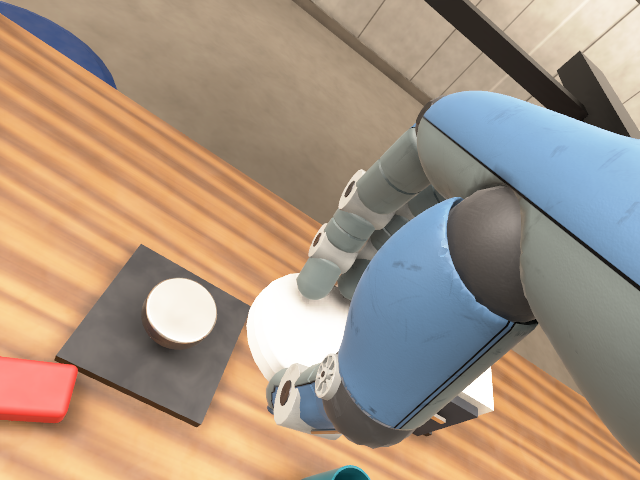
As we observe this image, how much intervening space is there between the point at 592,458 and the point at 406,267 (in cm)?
123.0

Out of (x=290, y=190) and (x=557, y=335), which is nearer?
(x=557, y=335)

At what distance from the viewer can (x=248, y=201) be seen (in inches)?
33.83

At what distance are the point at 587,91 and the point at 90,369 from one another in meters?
2.528

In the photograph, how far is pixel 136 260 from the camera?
64.0 cm

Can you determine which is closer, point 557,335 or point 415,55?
point 557,335

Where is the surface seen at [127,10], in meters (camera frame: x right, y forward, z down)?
(-1.051, 2.330, -1.253)

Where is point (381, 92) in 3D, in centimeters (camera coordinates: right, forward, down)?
(51.8, 359.5, -124.2)

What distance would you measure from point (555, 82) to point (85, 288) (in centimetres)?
222.2

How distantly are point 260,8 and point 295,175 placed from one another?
1.639 meters

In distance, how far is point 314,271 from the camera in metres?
0.268

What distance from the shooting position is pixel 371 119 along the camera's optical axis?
3232 mm

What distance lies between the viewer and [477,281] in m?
0.110

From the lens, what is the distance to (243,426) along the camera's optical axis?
0.615m

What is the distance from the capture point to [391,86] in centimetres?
378.1

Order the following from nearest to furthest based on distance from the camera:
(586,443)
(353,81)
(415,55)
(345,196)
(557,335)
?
(557,335) → (345,196) → (586,443) → (353,81) → (415,55)

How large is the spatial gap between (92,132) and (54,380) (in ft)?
1.447

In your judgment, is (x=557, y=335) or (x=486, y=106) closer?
(x=557, y=335)

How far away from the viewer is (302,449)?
2.116 feet

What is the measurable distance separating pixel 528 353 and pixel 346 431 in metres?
2.946

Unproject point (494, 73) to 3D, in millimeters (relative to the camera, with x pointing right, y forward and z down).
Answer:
(1495, 3656, -1426)

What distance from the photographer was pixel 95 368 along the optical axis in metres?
0.534

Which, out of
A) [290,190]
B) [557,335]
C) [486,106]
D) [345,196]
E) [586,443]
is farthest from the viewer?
[290,190]
